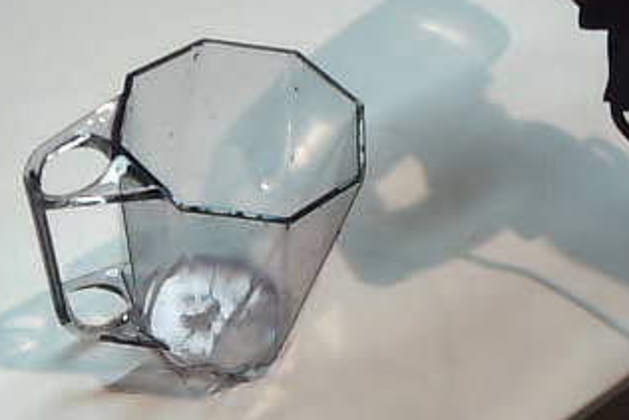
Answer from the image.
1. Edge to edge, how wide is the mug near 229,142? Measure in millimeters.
roughly 94mm
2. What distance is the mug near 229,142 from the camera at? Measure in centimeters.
Somewhere near 33.0cm.
